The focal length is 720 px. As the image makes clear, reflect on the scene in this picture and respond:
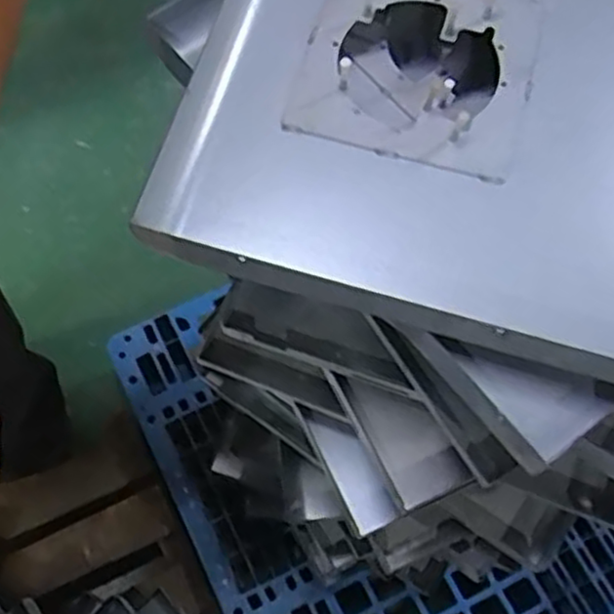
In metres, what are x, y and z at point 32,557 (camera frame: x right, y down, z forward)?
(-0.405, 0.371, 1.011)

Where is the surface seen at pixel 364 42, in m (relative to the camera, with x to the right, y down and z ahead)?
(0.034, -0.164, 0.466)

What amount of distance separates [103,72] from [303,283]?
1.234 m

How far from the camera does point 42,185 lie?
1360 millimetres

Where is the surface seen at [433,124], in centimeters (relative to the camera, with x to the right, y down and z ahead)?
(7.0, -10.2, 42.1)

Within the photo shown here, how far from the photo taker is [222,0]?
42.3 centimetres

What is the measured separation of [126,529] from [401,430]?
65.2 cm

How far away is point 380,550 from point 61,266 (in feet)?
2.960

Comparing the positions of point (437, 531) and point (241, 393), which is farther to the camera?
point (241, 393)

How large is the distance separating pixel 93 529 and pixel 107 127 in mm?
789

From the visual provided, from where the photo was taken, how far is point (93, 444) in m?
1.114

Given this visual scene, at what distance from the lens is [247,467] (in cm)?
85.4

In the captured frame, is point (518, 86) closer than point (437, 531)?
Yes

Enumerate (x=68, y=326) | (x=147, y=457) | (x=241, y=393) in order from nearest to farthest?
(x=241, y=393), (x=147, y=457), (x=68, y=326)

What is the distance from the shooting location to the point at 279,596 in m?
0.970

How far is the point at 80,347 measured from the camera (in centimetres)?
119.4

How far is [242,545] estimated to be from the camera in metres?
1.028

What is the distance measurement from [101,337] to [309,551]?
0.518m

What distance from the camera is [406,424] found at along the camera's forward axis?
0.519 metres

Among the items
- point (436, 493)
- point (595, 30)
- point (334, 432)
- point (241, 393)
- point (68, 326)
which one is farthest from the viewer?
point (68, 326)

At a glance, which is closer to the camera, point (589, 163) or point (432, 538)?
point (589, 163)

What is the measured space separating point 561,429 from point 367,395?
0.163 m

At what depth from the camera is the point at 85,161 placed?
4.601ft
